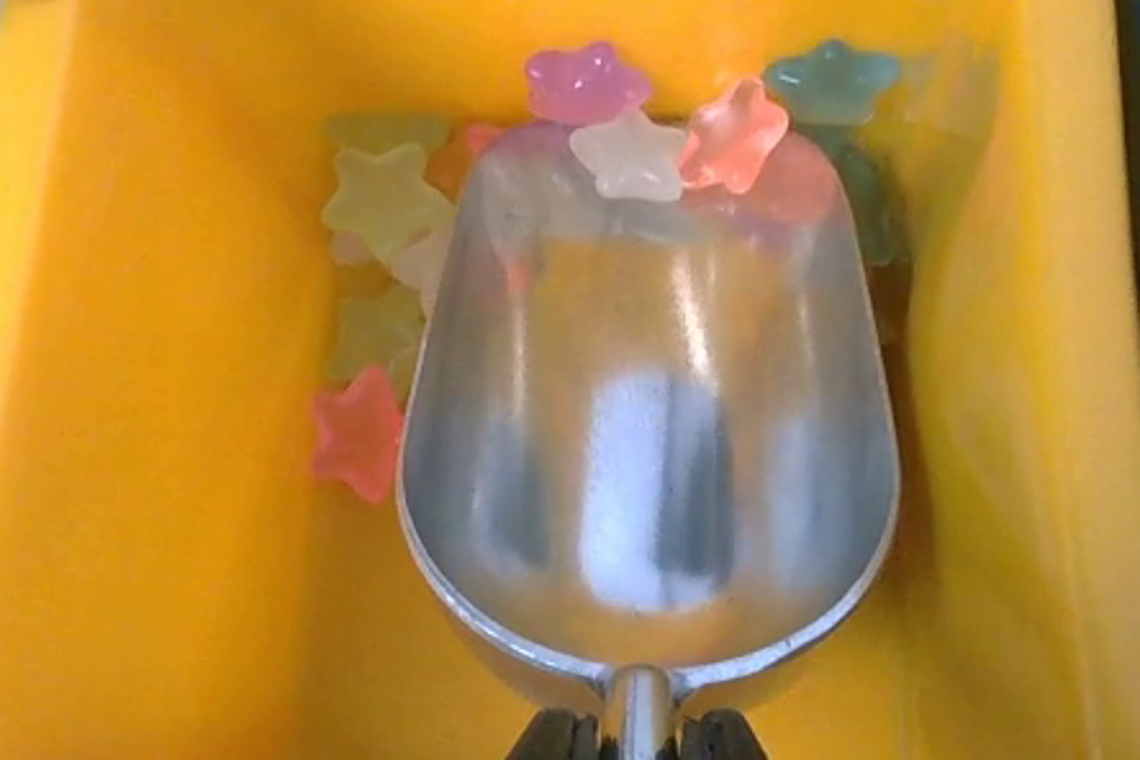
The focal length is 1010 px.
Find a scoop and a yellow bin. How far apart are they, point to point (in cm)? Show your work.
Scoop: pixel (650, 466), depth ≈ 12.0 cm
Yellow bin: pixel (178, 725), depth ≈ 13.3 cm
Difference in the image plane ≈ 7.2 cm
Depth difference = 13.3 − 12.0 = 1.3 cm
Straight-line distance = √(difference in the image plane² + depth difference²) = √(7.2² + 1.3²) = 7.3 cm
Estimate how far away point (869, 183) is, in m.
0.157
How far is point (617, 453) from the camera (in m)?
0.121
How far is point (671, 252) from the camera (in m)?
0.143
